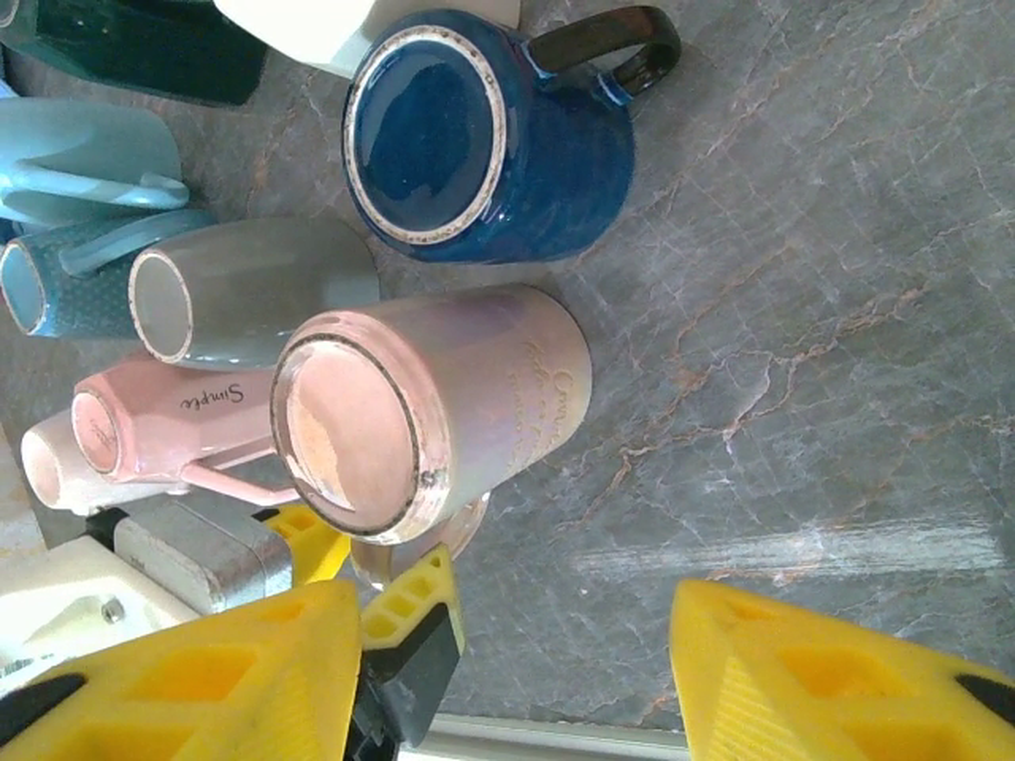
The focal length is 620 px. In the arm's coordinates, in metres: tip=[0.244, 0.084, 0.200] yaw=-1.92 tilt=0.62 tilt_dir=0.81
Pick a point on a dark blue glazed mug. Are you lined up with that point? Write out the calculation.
Dark blue glazed mug: at (487, 143)
Spot straight below the gripper: (775, 378)
Error right in the image ~ -0.076 m
Error up in the image ~ 0.084 m
Image right, in the arm's axes = (cos(yaw), sin(yaw)) = (cos(-1.92), sin(-1.92)) = (-0.342, -0.940)
Image up, in the arm's axes = (-sin(yaw), cos(yaw)) = (0.940, -0.342)
Move = error right * image right + error up * image up = -0.076 * (-0.342, -0.940) + 0.084 * (0.940, -0.342) = (0.105, 0.043) m
Goal = tip + move = (0.244, 0.084) + (0.105, 0.043) = (0.349, 0.127) m
Length of the move = sqrt(0.105**2 + 0.043**2) = 0.113 m
Lined up (within 0.02 m)? 0.113 >= 0.02, so no
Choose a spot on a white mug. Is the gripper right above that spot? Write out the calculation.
White mug: at (329, 35)
Spot straight below the gripper: (775, 378)
Error right in the image ~ -0.141 m
Error up in the image ~ 0.125 m
Image right, in the arm's axes = (cos(yaw), sin(yaw)) = (cos(-1.92), sin(-1.92)) = (-0.342, -0.940)
Image up, in the arm's axes = (-sin(yaw), cos(yaw)) = (0.940, -0.342)
Move = error right * image right + error up * image up = -0.141 * (-0.342, -0.940) + 0.125 * (0.940, -0.342) = (0.166, 0.090) m
Goal = tip + move = (0.244, 0.084) + (0.166, 0.090) = (0.410, 0.174) m
Length of the move = sqrt(0.166**2 + 0.090**2) = 0.189 m
Lined up (within 0.02 m)? 0.189 >= 0.02, so no
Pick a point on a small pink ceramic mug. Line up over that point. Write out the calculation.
Small pink ceramic mug: at (153, 420)
Spot straight below the gripper: (775, 378)
Error right in the image ~ -0.272 m
Error up in the image ~ -0.035 m
Image right, in the arm's axes = (cos(yaw), sin(yaw)) = (cos(-1.92), sin(-1.92)) = (-0.342, -0.940)
Image up, in the arm's axes = (-sin(yaw), cos(yaw)) = (0.940, -0.342)
Move = error right * image right + error up * image up = -0.272 * (-0.342, -0.940) + (-0.035) * (0.940, -0.342) = (0.060, 0.268) m
Goal = tip + move = (0.244, 0.084) + (0.060, 0.268) = (0.304, 0.352) m
Length of the move = sqrt(0.060**2 + 0.268**2) = 0.275 m
Already lined up (within 0.02 m)? 0.275 >= 0.02, so no
